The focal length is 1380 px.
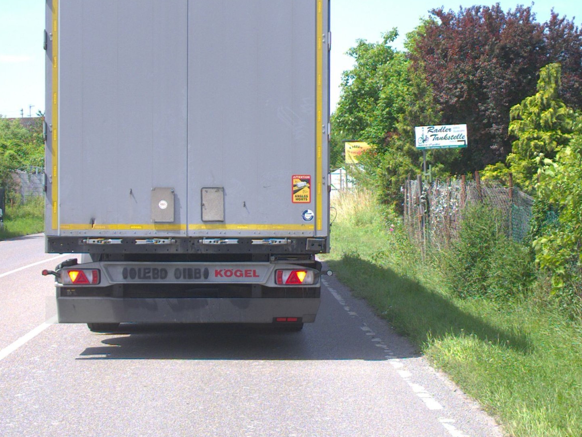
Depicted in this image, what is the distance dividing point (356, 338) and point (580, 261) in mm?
2529

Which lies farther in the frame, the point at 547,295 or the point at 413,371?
the point at 547,295

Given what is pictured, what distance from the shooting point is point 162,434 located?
345 inches

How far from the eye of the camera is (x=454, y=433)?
8846 mm

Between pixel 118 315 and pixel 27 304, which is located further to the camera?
pixel 27 304

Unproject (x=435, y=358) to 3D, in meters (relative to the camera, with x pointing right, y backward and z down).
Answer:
(1.33, -12.65, 1.27)

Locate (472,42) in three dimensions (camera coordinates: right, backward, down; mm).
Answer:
(5516, -42072, -5322)

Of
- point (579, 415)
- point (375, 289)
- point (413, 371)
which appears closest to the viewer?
point (579, 415)

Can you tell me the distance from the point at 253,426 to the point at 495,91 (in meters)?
34.5

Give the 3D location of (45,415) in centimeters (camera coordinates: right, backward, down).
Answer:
(-171, -956, 136)

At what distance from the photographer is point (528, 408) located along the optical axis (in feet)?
29.4

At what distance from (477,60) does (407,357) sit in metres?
30.9

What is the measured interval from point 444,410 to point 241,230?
9.62 ft

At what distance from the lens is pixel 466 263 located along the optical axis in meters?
19.5

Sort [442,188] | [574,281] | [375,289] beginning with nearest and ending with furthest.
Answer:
1. [574,281]
2. [375,289]
3. [442,188]

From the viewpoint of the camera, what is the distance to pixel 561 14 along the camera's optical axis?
1707 inches

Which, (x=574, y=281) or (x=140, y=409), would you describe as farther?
(x=574, y=281)

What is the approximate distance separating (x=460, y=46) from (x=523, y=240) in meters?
24.3

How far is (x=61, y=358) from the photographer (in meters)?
12.5

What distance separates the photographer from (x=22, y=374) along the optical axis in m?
11.6

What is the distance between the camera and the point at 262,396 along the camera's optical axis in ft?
34.2

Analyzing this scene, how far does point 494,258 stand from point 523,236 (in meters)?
0.53

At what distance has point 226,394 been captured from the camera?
10.5 metres
